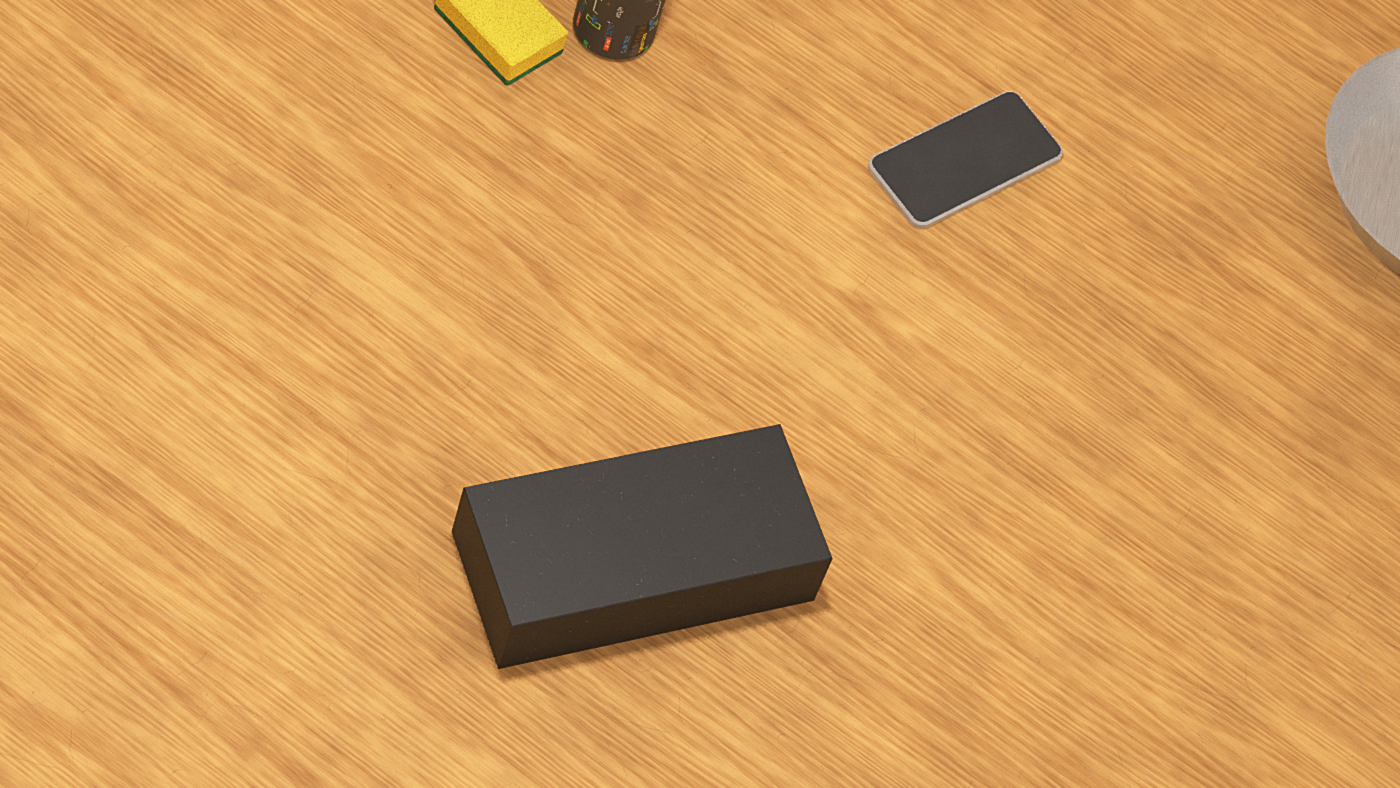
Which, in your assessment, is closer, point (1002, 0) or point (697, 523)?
point (697, 523)

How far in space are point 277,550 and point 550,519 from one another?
0.651ft

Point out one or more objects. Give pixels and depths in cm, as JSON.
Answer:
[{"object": "box", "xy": [639, 545], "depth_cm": 279.9}]

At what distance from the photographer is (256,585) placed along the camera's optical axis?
2.800 metres

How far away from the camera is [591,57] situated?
121.94 inches

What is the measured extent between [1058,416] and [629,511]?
381mm

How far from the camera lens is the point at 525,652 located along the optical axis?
2.790 meters

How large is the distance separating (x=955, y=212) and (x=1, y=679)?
2.760ft

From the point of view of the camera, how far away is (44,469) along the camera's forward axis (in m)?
2.816

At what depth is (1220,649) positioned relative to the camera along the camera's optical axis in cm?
292.2

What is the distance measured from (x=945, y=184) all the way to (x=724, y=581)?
45.0 centimetres

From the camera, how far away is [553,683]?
9.197 feet

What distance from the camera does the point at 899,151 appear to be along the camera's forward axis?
3.095 metres

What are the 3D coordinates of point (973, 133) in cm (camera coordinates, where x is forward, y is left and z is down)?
(311.8, -21.6, -20.6)

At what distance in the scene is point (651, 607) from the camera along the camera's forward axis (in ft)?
9.168

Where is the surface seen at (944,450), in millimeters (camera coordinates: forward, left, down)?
(2968, -184, 43)

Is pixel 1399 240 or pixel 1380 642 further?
pixel 1399 240

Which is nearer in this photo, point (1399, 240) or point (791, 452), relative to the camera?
point (791, 452)
